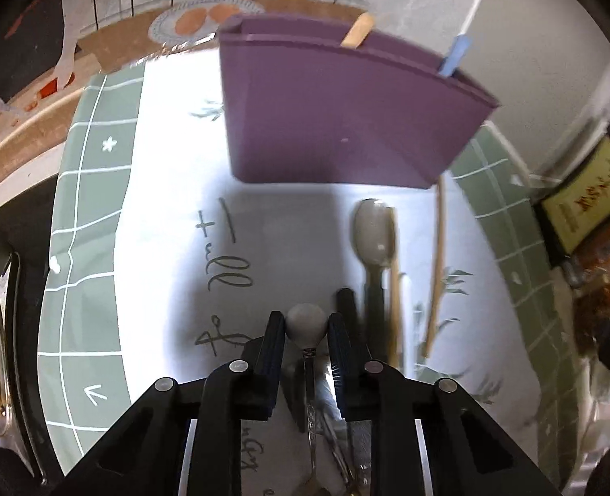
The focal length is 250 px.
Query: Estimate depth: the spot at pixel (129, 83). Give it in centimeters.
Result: 15.2 centimeters
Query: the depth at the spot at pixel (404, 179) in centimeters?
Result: 18.4 centimeters
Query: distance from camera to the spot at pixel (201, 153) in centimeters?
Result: 17.1 centimeters
